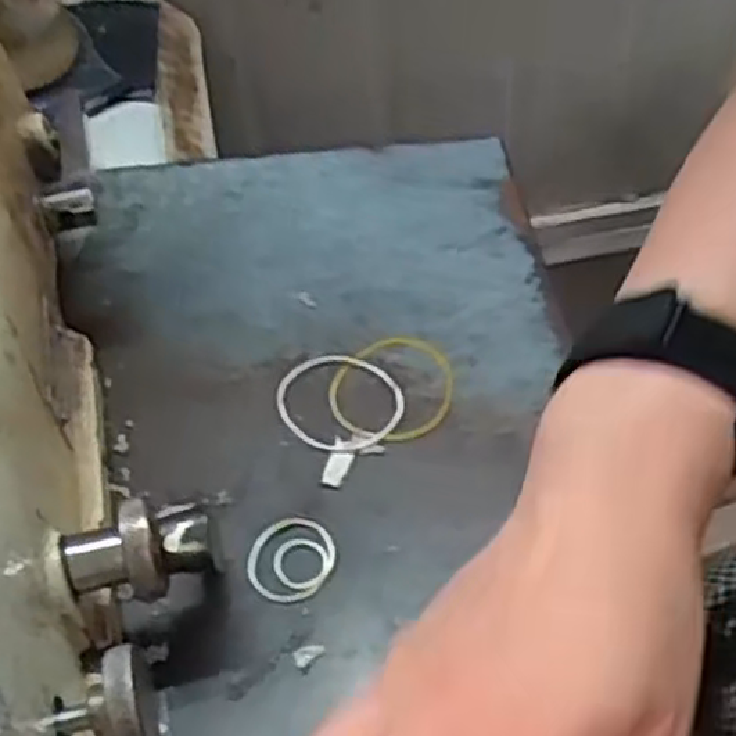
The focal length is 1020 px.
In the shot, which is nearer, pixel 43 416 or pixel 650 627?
pixel 650 627

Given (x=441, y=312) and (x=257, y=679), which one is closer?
(x=257, y=679)

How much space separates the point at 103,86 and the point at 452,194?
21.2 centimetres

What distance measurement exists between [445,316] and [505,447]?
0.08 meters

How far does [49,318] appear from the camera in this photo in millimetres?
420

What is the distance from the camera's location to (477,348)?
1.492ft

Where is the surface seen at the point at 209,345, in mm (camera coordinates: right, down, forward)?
(-71, -10, 463)

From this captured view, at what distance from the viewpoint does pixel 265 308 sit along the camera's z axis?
0.47 m

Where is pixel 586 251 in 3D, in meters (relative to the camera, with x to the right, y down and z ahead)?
(0.187, -0.099, 0.871)

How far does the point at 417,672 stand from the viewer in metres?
0.25

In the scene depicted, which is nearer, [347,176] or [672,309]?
[672,309]

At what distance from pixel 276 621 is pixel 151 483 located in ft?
0.27

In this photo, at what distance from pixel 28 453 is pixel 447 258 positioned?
22.4 cm

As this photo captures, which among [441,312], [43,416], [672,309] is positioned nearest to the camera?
[672,309]

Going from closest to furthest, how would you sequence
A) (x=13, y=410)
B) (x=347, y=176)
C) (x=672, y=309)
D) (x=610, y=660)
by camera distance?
(x=610, y=660) → (x=672, y=309) → (x=13, y=410) → (x=347, y=176)

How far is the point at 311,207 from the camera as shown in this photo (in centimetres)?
52.1

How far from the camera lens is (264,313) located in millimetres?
473

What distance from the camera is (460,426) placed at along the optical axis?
428 millimetres

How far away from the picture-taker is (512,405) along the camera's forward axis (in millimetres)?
434

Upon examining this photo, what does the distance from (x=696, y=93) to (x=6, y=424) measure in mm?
641

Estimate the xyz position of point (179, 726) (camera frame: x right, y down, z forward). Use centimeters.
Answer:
(-6.5, 12.4, 35.3)

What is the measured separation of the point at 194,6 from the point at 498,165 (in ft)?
0.89

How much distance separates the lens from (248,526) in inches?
15.87
